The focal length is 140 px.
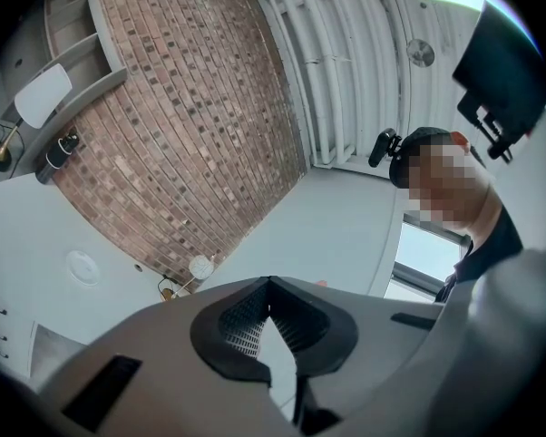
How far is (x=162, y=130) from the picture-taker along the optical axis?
499 mm

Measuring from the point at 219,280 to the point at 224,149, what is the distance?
100.0 centimetres

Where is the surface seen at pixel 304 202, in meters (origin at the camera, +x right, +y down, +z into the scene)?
(0.314, -0.158, 1.353)

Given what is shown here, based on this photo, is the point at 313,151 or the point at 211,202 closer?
the point at 211,202

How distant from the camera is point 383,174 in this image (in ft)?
3.916

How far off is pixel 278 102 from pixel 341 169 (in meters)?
1.082

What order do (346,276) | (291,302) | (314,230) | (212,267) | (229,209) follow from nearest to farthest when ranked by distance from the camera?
(291,302) < (212,267) < (346,276) < (229,209) < (314,230)

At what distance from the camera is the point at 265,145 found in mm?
1038

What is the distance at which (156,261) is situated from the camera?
2.279 feet

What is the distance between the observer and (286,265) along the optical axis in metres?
0.986

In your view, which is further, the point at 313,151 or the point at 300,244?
the point at 313,151

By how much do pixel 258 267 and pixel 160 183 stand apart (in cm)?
86.6

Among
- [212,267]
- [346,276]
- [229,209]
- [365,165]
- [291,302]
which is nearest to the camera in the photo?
[291,302]

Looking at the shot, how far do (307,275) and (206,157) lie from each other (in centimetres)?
100.5

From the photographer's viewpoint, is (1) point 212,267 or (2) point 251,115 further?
(2) point 251,115

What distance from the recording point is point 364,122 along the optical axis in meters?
1.098

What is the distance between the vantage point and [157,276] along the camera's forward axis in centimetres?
69.4

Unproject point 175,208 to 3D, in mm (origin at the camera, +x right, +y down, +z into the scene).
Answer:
(-574, -57, 703)

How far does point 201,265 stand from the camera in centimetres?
63.1

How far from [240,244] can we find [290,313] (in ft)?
3.867

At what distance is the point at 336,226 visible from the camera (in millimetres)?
1086

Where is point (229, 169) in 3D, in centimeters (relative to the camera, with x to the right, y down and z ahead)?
(-30.2, -34.0, 88.1)

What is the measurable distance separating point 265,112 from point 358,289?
142.3cm
